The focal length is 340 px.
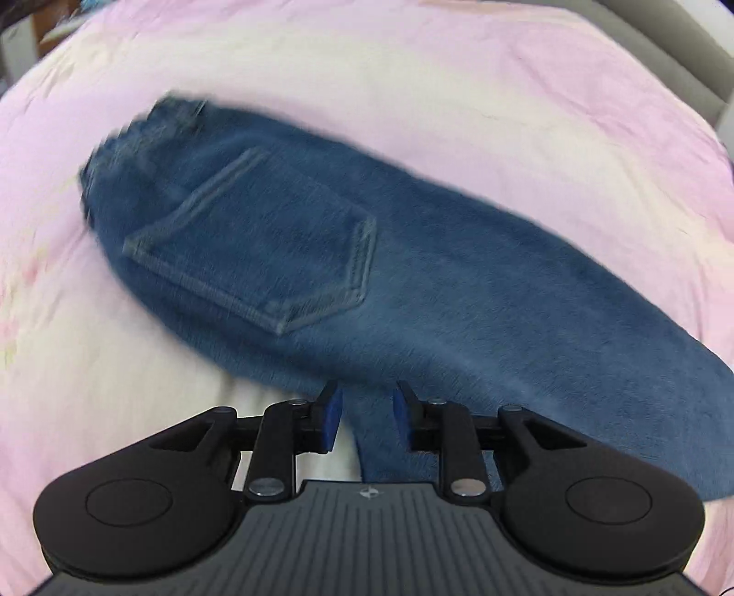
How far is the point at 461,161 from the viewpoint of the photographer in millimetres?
337

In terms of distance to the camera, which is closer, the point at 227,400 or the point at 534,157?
the point at 227,400

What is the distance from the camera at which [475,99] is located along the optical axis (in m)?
0.41

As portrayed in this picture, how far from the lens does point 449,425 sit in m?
0.09

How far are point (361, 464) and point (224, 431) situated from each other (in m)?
0.12

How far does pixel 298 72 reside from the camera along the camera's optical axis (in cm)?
36.3

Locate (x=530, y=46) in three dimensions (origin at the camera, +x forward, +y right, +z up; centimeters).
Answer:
(51.7, 34.1, 55.9)

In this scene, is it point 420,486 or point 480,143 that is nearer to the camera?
point 420,486

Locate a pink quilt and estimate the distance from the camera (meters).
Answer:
(505, 115), 0.406 meters

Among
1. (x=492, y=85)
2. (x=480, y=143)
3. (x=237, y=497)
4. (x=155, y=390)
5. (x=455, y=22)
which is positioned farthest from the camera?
(x=455, y=22)

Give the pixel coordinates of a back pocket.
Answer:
(257,239)

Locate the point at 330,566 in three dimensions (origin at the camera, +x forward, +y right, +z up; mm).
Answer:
(41, -7, -41)

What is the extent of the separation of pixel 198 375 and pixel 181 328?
0.03m

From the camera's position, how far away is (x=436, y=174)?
31.9 centimetres

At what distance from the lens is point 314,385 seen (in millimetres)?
197

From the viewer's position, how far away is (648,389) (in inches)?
10.24

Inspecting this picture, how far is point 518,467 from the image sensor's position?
0.234ft

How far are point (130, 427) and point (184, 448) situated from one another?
15.4 centimetres

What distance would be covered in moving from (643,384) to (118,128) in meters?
0.65
